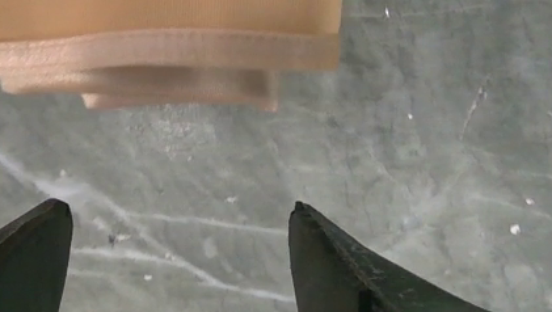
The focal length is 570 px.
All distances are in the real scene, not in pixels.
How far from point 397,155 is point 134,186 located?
85 mm

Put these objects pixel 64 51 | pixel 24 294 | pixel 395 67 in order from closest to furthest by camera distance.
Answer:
pixel 24 294
pixel 64 51
pixel 395 67

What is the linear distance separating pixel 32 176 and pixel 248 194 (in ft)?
0.25

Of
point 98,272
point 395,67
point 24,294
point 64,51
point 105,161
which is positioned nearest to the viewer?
point 24,294

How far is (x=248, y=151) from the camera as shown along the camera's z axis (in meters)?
0.18

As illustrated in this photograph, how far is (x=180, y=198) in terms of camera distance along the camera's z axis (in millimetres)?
189

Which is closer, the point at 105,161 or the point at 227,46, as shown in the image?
the point at 227,46

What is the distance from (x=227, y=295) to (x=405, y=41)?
0.11 meters

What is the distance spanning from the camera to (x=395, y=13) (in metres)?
0.15

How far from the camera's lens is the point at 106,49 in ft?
0.40

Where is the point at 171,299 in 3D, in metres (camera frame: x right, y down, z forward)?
(-0.041, 0.055, 0.215)

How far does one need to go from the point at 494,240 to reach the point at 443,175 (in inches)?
1.23

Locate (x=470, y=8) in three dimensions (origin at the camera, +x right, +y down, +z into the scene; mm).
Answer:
(49, -38, 152)

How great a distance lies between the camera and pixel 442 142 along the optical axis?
0.17m

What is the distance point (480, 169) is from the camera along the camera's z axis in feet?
0.58

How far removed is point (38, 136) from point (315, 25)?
10.4cm

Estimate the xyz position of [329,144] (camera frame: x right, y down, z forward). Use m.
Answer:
(0.016, -0.003, 0.175)

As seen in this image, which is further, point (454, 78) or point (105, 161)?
point (105, 161)

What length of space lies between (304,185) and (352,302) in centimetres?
9.6

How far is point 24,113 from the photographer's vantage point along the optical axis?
174mm

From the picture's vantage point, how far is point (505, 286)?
0.662ft

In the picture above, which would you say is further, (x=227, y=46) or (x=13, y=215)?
(x=13, y=215)

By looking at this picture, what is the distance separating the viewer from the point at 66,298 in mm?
219
